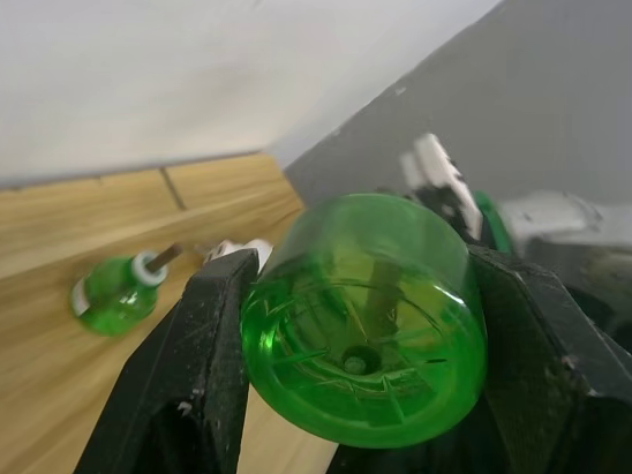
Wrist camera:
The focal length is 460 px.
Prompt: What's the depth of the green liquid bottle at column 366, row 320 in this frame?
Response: About 7.7 cm.

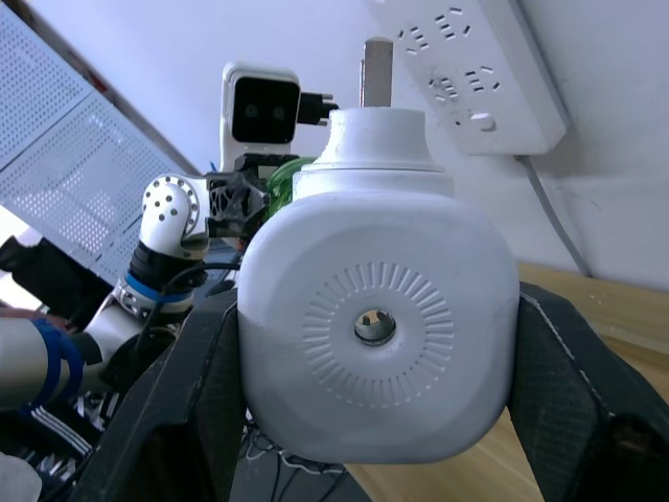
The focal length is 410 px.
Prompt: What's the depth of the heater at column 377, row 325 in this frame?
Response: About 8.8 cm.

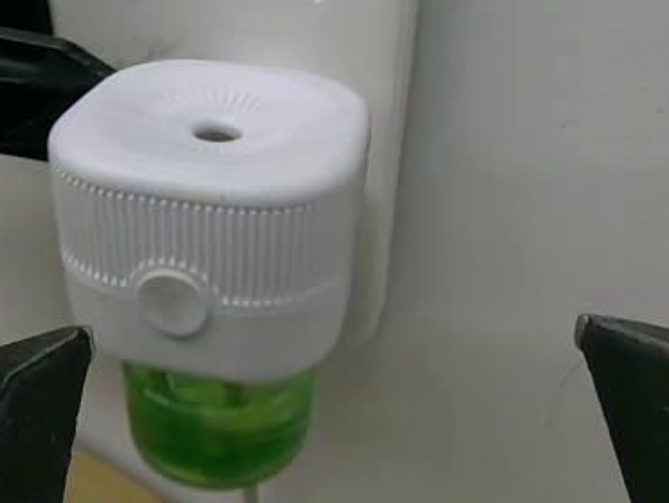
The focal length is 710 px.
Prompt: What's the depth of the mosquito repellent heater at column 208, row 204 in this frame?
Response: About 11.3 cm.

